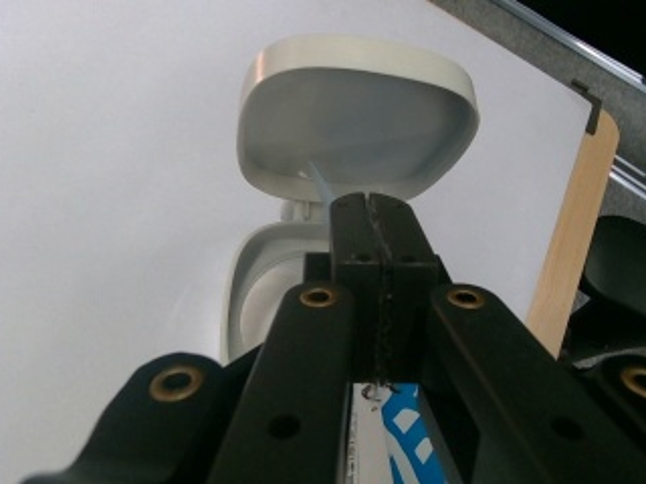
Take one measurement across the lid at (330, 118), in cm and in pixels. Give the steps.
Real size ~ 7.3 cm
Edges: (239, 118), (479, 118)
Apparent size = 479 - 239 = 240 px
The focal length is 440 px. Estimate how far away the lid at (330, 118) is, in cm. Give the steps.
Depth = focal length * real size / apparent size = 440 * 7.3 / 240 = 13.4 cm
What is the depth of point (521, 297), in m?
0.316
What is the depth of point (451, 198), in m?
0.326
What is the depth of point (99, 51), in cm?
29.5
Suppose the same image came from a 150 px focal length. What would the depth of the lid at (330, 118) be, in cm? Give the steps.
Depth = focal length * real size / apparent size = 150 * 7.3 / 240 = 4.6 cm
